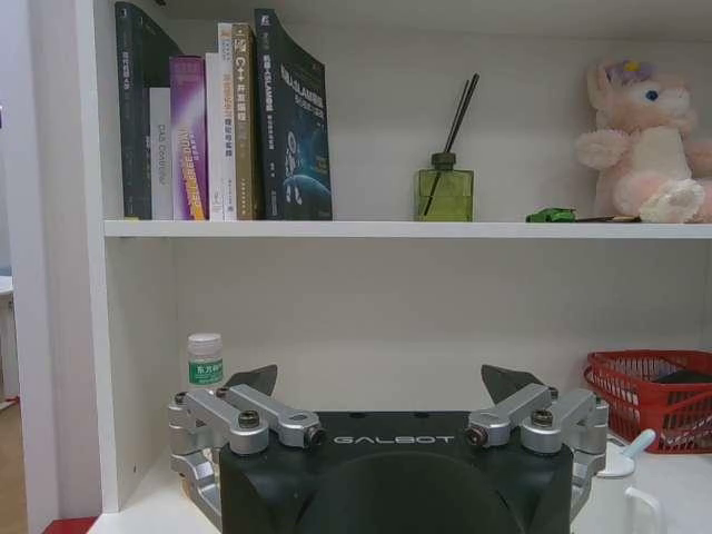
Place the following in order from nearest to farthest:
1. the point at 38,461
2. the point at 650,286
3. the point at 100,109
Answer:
the point at 100,109 < the point at 38,461 < the point at 650,286

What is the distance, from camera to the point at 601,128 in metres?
0.711

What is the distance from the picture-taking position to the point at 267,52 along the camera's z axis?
0.530 m

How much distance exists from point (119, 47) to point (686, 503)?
34.88 inches

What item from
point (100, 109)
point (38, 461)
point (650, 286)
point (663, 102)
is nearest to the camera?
point (100, 109)

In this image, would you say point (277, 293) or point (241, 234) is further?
point (277, 293)

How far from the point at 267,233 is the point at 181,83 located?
225mm

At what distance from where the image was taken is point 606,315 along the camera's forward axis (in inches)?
31.60

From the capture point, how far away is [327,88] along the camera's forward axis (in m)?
0.718

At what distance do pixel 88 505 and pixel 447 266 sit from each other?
0.754 m

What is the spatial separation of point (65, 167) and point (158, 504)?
1.772 feet

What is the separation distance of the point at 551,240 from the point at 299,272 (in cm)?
39.6

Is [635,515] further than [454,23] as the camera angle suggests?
No

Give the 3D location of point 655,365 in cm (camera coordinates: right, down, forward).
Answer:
(55.6, 17.1, 81.0)

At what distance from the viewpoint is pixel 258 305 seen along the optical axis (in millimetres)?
748

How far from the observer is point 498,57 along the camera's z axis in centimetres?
73.8

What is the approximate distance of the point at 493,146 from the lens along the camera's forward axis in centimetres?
75.5

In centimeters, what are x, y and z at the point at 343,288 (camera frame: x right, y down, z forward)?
(-2.5, 2.6, 75.7)

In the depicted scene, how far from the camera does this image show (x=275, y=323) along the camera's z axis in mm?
753

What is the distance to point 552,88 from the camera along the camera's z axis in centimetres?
75.3

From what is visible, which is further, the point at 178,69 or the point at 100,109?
the point at 178,69

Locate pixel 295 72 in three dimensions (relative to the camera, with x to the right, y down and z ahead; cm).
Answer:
(-8.7, -28.1, 61.0)

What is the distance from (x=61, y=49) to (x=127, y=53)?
0.919 ft
